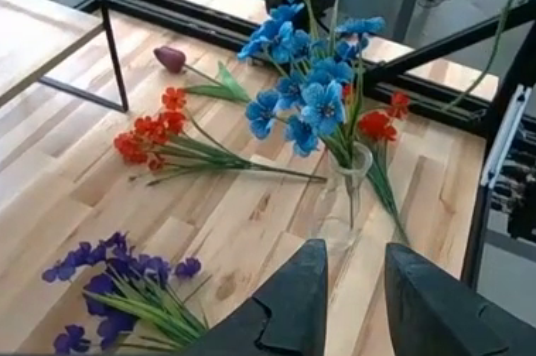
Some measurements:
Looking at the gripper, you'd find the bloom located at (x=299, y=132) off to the left in this shot.
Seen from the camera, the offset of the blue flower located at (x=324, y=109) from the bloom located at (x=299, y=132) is 2 centimeters to the right, 1 centimeter up and 2 centimeters back.
